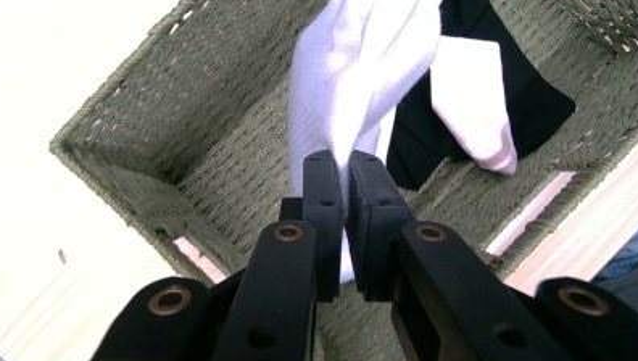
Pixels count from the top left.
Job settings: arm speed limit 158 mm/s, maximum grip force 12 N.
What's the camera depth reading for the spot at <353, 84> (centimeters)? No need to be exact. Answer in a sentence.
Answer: The camera is 12cm from the spot at <353, 84>.
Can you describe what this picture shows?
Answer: A black two-fingered gripper pinches a piece of white cloth over a grey-green woven basket that also holds black fabric and another white piece of cloth.
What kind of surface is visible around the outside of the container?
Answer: A pale, wood-look surface
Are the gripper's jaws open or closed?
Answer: Closed on white fabric
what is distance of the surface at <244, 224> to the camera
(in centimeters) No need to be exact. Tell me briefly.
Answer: Maybe 32cm.
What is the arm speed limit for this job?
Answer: The arm speed limit is 158 mm/s.
